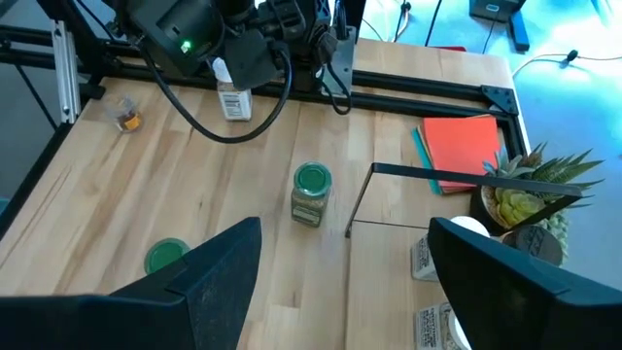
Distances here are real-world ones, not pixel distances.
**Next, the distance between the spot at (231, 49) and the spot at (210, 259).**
Roughly 0.315 meters.

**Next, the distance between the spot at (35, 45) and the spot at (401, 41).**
Roughly 1.735 meters.

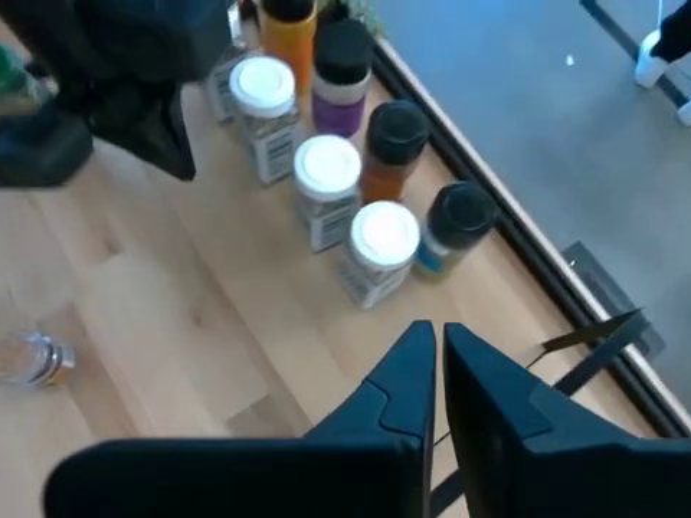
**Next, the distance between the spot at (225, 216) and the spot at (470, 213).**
Roughly 0.215 meters.

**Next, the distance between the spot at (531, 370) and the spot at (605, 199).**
Roughly 1.229 meters.

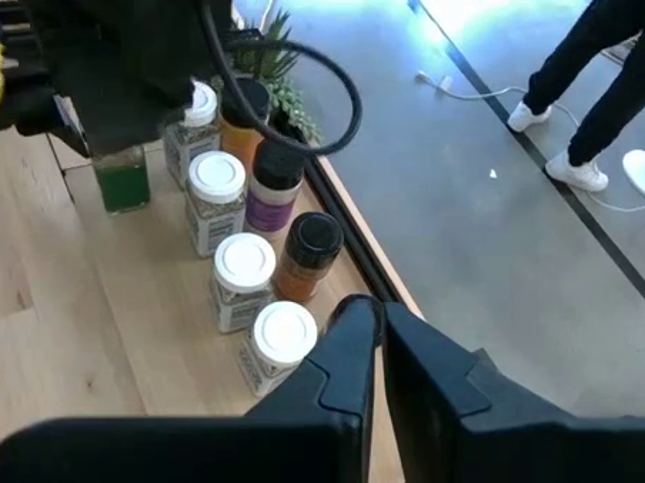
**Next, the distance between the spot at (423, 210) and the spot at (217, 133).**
Roughly 1.295 meters.

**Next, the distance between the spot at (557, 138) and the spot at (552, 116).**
Roughly 0.146 meters.

